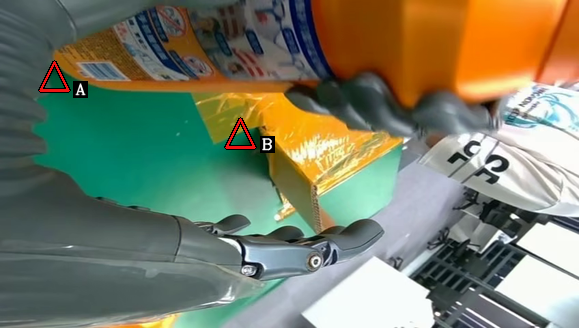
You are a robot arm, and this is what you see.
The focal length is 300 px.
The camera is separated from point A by 10 inches.
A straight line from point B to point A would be 8 inches long.
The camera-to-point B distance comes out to 15 inches.
